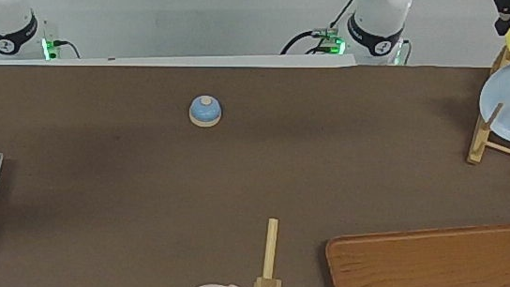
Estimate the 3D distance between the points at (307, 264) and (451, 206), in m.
0.297
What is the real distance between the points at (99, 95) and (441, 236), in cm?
70.9
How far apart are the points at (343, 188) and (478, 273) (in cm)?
26.4
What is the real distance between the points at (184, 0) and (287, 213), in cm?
105.4
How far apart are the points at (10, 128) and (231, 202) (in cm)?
45.9
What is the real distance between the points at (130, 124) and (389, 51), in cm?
63.8
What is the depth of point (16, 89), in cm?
120.3
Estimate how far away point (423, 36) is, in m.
2.018
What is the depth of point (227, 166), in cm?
109.5
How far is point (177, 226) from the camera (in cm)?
101.4
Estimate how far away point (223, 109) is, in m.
1.167
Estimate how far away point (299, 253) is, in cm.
98.8
